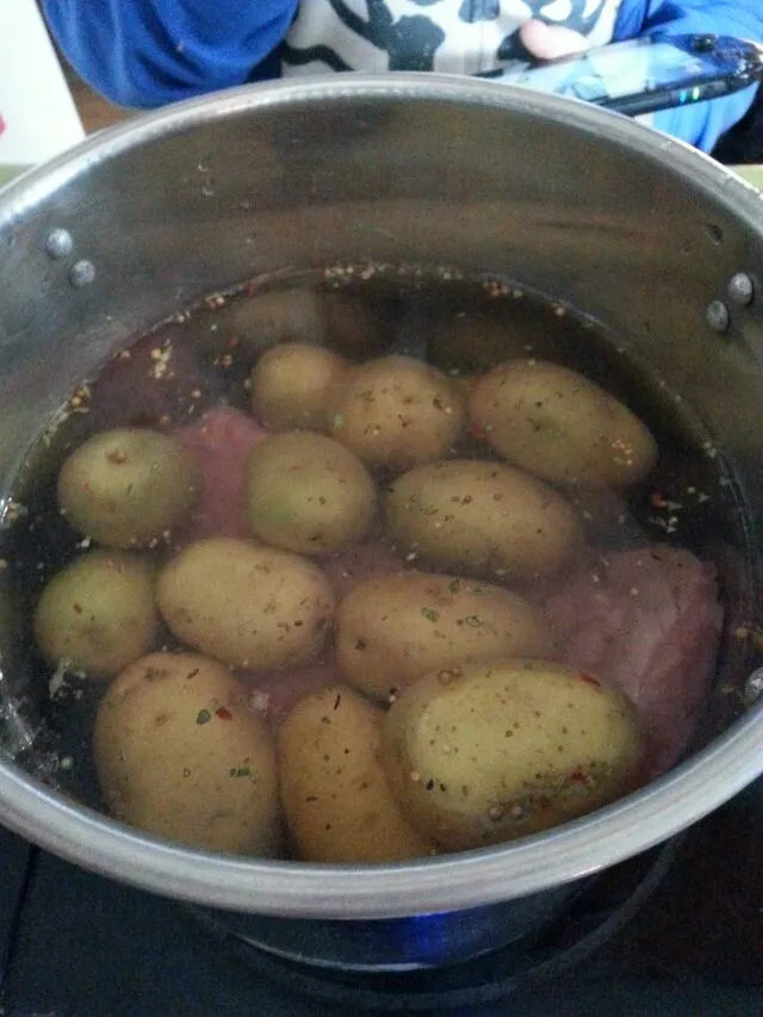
Measured across, the potato seen at (507, 750) comes to 0.057 m.
The pink meat seen at (645, 636) is roughly 0.078 m across.
The depth at the potato seen at (507, 750) is 0.456 m.
The longest side of the potato seen at (507, 750) is approximately 0.083 m.
